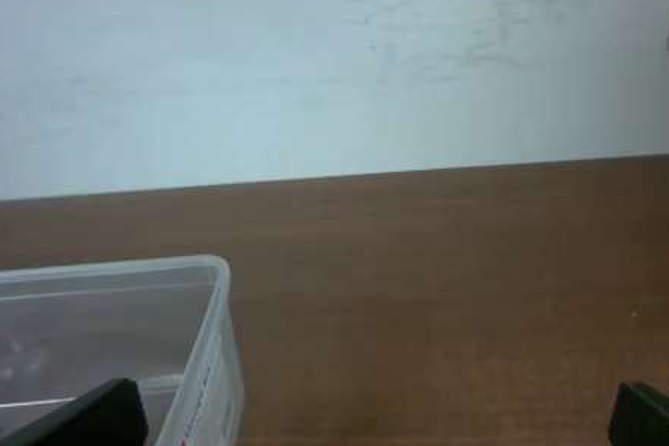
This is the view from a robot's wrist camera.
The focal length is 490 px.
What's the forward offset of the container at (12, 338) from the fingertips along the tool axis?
approximately 17.5 centimetres

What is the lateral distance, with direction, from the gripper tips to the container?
left 22.8 centimetres

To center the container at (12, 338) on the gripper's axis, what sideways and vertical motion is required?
left 22.8 centimetres / down 12.1 centimetres

